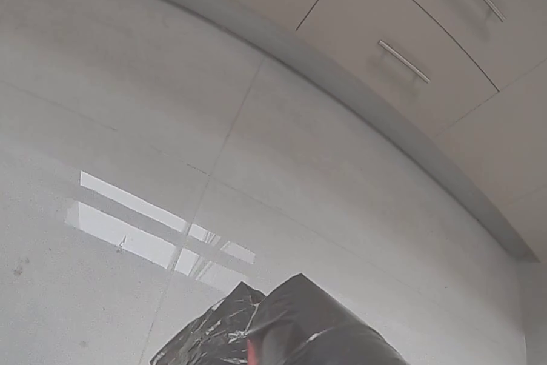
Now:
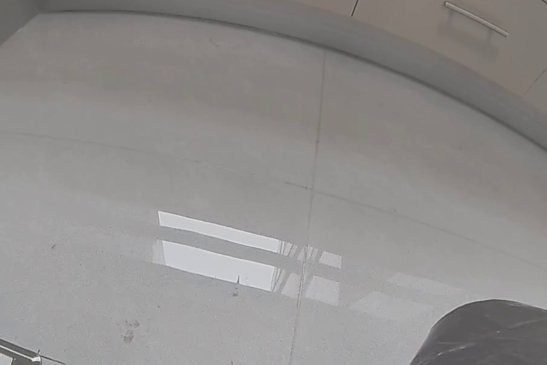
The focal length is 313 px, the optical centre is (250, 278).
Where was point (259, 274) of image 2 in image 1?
[139, 239]
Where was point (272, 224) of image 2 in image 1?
[165, 198]
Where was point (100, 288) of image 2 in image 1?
[1, 224]
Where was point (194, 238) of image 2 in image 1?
[93, 196]
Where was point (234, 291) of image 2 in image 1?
[118, 248]
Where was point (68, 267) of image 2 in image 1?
out of view
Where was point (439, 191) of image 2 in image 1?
[327, 202]
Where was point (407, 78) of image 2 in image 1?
[333, 99]
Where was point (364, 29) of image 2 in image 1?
[304, 46]
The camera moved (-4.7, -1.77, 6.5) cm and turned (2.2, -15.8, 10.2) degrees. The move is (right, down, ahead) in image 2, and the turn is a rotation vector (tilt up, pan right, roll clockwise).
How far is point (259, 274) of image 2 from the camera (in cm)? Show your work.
In image 1: (139, 239)
Lens distortion: small
Without the rotation = (139, 239) rotated by (-2.2, 15.8, -10.2) degrees = (226, 265)
Disparity in x = 226 - 259 = -33 px
Pixels from centre = 226 - 250 = -24 px
Depth = (focal length * move right - pixels from centre * move ahead) / disparity = (313 * (-4.7) - (-24) * 6.5) / (-33) = (-1471.1 - (-156)) / (-33) = -1315.1 / (-33) = 39.9 cm
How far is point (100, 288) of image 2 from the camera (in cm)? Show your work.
In image 1: (1, 224)
Lens distortion: too large to triangulate
Depth ≈ 35.5 cm
